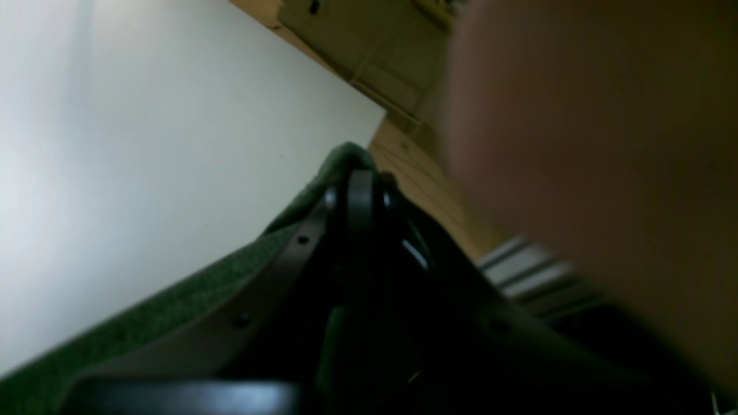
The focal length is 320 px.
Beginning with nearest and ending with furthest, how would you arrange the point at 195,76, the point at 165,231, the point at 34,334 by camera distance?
the point at 34,334 → the point at 165,231 → the point at 195,76

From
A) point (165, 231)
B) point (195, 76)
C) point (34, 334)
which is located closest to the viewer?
point (34, 334)

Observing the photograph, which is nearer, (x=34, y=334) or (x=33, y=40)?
(x=34, y=334)

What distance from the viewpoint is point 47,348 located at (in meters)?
0.219

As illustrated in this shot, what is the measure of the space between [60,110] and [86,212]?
0.127m

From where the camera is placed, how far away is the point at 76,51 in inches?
14.41

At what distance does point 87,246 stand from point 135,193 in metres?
0.064

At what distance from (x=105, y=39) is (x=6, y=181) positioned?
0.240m

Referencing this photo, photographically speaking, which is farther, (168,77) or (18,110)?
(168,77)

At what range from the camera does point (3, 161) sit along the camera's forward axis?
0.270 m

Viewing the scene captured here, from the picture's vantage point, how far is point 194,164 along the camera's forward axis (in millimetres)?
356

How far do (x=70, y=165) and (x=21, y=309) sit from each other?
0.449 ft

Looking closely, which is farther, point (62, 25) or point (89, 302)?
point (62, 25)

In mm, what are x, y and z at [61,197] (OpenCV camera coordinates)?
(-272, -9, 276)

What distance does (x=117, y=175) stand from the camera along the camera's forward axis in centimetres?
30.9

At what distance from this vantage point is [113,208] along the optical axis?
0.958 feet

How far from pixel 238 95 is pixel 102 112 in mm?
168

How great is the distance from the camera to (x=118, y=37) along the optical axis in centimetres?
41.3

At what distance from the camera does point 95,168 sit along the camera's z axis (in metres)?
0.303

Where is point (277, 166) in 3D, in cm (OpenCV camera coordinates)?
(-12.2, -5.5, 41.6)

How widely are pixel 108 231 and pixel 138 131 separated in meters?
0.127

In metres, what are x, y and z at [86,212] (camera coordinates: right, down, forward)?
(-0.253, 0.004, 0.279)

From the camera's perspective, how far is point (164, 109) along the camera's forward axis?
1.241 ft
